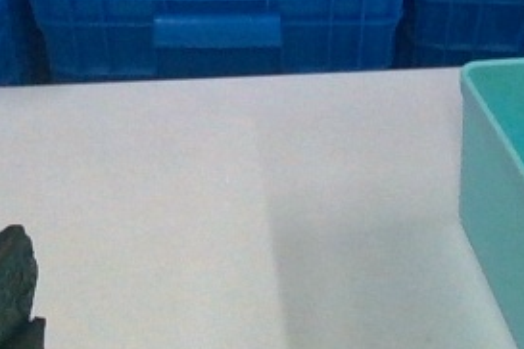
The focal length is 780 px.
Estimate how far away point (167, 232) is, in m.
0.46
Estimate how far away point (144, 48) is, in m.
0.65
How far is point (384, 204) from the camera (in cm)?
47.9
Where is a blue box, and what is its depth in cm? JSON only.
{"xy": [189, 33], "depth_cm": 62.7}
